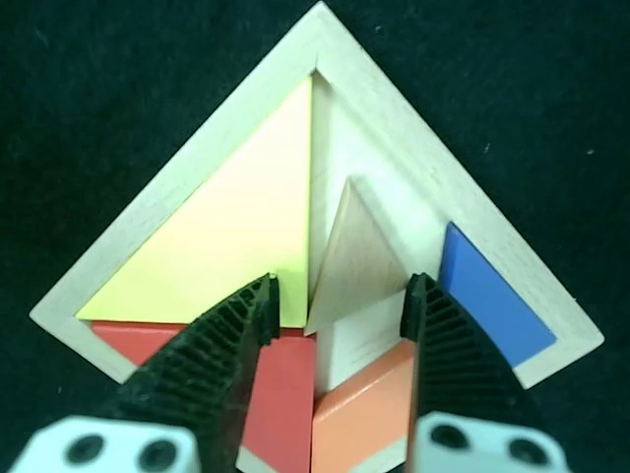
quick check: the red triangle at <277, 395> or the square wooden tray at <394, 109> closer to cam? square wooden tray
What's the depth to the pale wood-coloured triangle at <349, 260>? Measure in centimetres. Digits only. 13.1
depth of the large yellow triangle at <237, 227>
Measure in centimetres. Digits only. 12.7
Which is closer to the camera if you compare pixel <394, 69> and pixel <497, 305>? pixel <394, 69>
